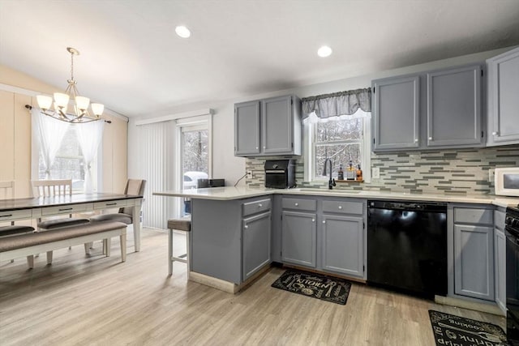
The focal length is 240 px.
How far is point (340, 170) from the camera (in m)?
2.984
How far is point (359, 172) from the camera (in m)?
2.877
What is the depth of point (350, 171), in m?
2.938
